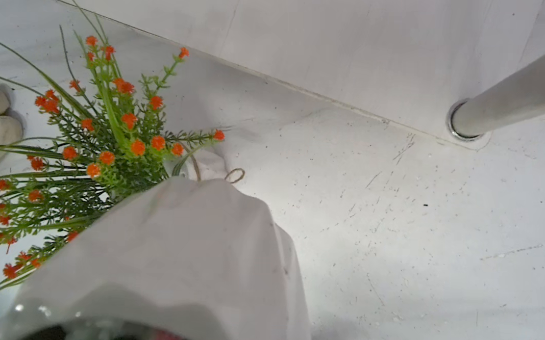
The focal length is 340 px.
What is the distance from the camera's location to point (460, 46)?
0.891ft

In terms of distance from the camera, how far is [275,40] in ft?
0.993

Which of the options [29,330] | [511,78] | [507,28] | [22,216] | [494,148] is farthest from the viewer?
[494,148]

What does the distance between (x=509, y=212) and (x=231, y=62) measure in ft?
0.947

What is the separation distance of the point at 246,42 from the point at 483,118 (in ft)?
0.647

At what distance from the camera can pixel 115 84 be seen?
23.4 centimetres

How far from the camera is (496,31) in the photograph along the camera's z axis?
26.7 centimetres

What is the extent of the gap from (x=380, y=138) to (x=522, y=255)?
0.543 feet

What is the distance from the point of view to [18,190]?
9.12 inches

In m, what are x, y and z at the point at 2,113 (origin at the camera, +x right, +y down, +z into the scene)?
(-0.331, -0.064, 0.432)

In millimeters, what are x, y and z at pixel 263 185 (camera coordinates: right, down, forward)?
(-9, 15, 366)

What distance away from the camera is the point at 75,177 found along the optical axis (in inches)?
9.66

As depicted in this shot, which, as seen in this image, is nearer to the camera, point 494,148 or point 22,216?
point 22,216

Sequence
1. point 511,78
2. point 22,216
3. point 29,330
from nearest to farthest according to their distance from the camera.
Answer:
point 29,330, point 511,78, point 22,216

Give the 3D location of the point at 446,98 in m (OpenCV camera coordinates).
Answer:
(0.139, -0.053, 0.272)

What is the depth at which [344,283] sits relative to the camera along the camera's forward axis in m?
0.345

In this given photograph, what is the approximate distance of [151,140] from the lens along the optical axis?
224 mm

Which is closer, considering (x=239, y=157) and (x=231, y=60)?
(x=231, y=60)

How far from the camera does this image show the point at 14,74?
0.437m

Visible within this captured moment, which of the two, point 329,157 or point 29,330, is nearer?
point 29,330

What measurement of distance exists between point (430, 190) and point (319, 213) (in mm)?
111

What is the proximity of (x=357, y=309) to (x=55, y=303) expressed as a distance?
316mm

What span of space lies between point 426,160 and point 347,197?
84mm
